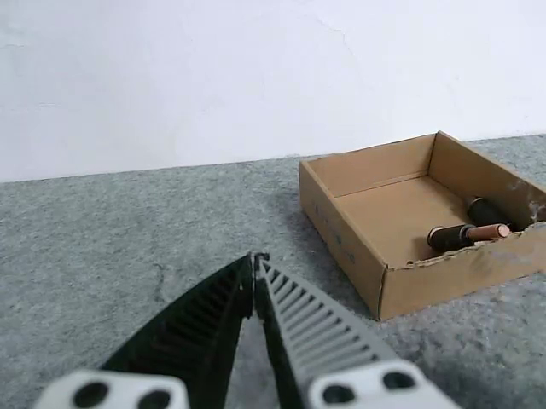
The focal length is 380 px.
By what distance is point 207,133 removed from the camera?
45.4cm

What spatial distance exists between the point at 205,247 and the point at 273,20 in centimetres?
24.0

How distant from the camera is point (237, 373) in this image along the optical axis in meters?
0.234

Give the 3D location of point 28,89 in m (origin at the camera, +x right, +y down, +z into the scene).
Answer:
(-0.265, -0.125, 0.418)

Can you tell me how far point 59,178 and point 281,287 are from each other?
1.452 ft

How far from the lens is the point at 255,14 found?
1.283ft

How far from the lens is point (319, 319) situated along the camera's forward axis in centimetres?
9.8

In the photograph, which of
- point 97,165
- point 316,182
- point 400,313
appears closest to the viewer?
point 400,313

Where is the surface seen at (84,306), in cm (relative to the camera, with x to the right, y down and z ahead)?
(-14.2, 7.6, 29.0)

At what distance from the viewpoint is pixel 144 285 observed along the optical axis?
305 mm

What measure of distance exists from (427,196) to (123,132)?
34.2 cm

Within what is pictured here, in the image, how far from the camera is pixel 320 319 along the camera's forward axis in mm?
98

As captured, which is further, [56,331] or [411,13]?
[411,13]

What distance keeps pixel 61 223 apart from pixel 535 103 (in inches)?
21.37

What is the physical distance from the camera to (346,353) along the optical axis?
8.5cm

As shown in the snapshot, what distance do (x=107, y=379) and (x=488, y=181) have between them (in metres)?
0.339

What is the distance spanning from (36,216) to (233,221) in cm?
20.9

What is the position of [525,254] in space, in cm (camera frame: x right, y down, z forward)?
(17.1, 3.4, 26.2)

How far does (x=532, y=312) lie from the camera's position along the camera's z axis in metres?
0.254

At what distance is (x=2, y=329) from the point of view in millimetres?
276

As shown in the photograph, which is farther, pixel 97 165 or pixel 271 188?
pixel 97 165

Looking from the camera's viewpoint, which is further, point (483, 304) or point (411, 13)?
point (411, 13)

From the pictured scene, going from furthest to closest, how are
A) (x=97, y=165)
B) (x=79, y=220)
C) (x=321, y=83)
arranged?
(x=97, y=165) > (x=321, y=83) > (x=79, y=220)
